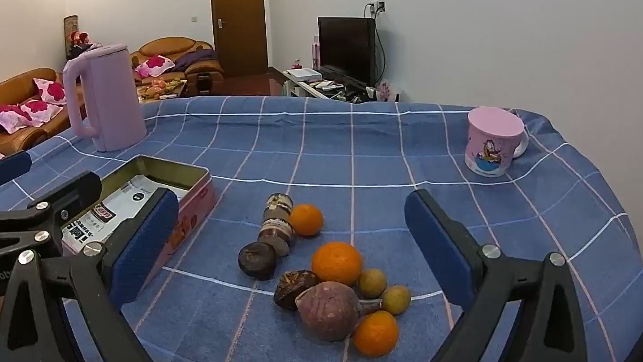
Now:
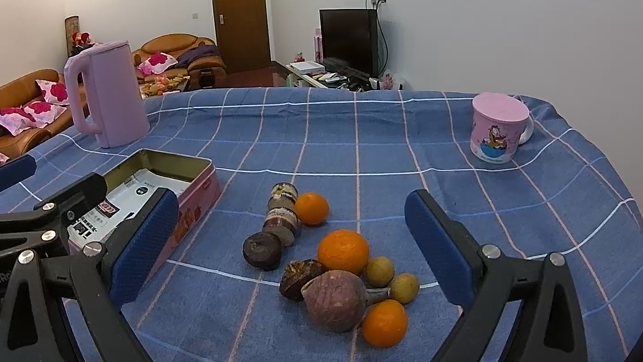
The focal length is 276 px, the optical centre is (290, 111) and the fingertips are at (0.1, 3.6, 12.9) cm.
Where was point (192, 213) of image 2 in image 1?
[188, 221]
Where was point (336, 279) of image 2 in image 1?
[330, 290]
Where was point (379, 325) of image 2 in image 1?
[371, 335]
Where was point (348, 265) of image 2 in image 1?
[341, 277]
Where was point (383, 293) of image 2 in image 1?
[375, 304]
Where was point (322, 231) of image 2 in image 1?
[317, 242]
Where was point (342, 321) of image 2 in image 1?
[335, 331]
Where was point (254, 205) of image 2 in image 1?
[250, 214]
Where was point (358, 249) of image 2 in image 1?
[351, 261]
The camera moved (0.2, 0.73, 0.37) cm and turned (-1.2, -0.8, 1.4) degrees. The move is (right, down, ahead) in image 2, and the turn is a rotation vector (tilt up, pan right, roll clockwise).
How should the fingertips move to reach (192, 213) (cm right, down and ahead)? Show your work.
In image 1: (188, 221)
Lens distortion: too large to triangulate
Depth: about 28.8 cm
Right of the camera: about -11.3 cm
Down from the camera: about 11.8 cm
Offset = (right, down, depth) - fingertips = (-11.3, 11.8, 28.8) - (0.1, 3.6, 12.9) = (-11.4, 8.2, 15.9) cm
Between the fingers? no
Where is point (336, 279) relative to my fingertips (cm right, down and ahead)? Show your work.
In image 1: (330, 290)
Lens distortion: too large to triangulate
Depth: about 17.0 cm
Right of the camera: about 3.3 cm
Down from the camera: about 12.1 cm
Offset = (right, down, depth) - fingertips = (3.3, 12.1, 17.0) - (0.1, 3.6, 12.9) = (3.2, 8.5, 4.1) cm
Between the fingers? no
